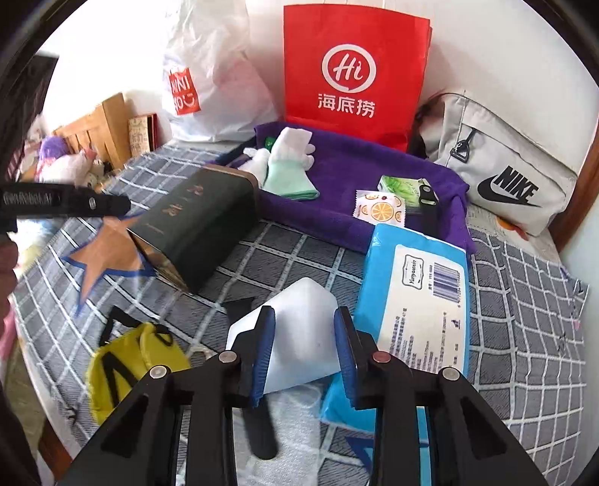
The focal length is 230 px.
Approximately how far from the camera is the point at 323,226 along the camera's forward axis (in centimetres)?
22.8

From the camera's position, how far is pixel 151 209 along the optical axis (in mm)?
191

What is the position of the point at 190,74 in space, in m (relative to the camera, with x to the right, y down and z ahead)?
(-0.181, -0.280, 0.279)

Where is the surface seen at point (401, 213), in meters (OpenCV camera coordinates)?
(0.117, -0.034, 0.248)

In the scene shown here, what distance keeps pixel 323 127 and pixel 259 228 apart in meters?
0.236

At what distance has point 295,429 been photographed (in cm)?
12.5

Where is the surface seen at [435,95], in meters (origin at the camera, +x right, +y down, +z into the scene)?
(0.231, -0.259, 0.291)

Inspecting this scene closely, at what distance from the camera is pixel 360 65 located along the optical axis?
0.268 m

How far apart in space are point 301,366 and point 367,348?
0.039 m

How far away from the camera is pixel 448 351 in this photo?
112mm

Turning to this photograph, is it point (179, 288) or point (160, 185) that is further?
point (160, 185)

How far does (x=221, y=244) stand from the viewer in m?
0.213

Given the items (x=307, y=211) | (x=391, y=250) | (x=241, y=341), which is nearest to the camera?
(x=241, y=341)

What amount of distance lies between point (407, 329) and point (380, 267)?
0.159 feet

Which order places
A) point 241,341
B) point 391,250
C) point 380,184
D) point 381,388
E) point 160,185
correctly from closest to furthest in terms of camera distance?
1. point 381,388
2. point 241,341
3. point 391,250
4. point 380,184
5. point 160,185

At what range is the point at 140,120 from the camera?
0.604 metres

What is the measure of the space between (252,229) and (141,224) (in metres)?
0.121

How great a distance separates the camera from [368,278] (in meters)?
0.151

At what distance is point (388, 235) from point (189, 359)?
0.192 m

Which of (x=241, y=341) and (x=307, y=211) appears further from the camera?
(x=307, y=211)

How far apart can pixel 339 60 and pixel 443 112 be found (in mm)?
187

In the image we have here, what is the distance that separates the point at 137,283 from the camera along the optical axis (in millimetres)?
204

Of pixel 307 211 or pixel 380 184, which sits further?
pixel 380 184
